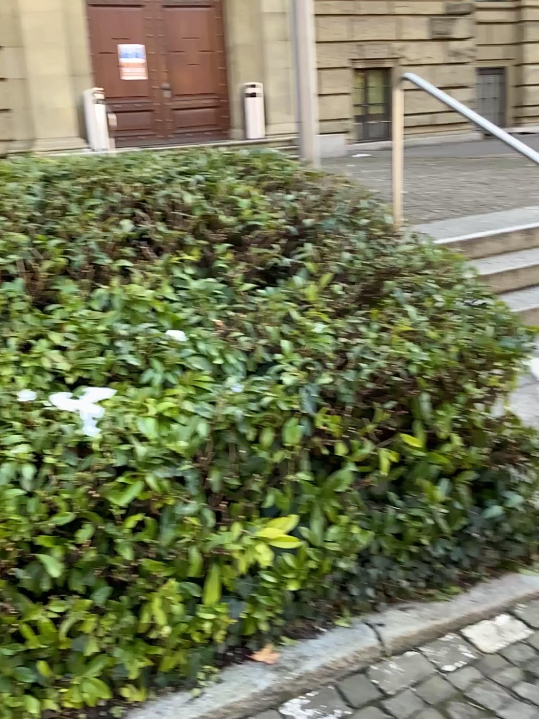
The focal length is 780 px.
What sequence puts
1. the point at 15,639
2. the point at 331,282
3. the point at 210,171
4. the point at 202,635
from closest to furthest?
the point at 15,639 → the point at 202,635 → the point at 331,282 → the point at 210,171

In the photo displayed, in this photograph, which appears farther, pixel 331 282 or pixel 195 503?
pixel 331 282

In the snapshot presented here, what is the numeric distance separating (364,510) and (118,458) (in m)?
0.87

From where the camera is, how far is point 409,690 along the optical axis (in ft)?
7.64

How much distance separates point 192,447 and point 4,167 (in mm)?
1716

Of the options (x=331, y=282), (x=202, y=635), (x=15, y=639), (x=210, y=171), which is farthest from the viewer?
(x=210, y=171)

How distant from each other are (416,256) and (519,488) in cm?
96

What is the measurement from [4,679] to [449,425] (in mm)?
1523

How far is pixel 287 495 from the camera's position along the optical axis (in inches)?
93.5

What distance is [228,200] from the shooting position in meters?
3.24

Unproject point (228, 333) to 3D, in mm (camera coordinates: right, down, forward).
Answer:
(-135, -86, 2578)

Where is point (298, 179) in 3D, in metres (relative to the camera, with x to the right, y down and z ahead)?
(0.14, -0.84, 3.59)

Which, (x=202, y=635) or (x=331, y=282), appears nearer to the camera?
(x=202, y=635)

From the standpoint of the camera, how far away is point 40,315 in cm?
245

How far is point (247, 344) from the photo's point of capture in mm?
2530

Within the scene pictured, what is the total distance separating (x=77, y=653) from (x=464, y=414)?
4.64 ft

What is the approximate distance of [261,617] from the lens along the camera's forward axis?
239 cm

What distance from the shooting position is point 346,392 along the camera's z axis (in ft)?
8.12

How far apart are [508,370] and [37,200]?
1.86 metres

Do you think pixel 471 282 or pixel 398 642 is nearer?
pixel 398 642

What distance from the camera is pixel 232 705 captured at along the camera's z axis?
2240 mm

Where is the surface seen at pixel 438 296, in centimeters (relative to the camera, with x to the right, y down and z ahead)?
(61, -23, 283)

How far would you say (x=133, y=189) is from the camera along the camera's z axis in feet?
10.5
